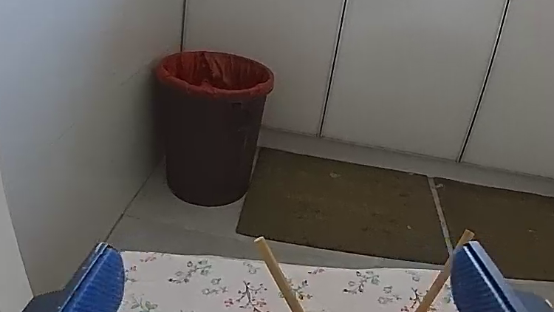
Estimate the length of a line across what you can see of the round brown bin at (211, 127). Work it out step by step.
Real span ≈ 36.8 cm
Opposite edges: (183, 200), (219, 52)
Span in pixels = √((219 - 183)² + (200 - 52)²) = 152 px
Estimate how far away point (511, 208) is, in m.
1.190
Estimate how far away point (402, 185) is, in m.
1.222
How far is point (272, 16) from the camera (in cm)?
109.5
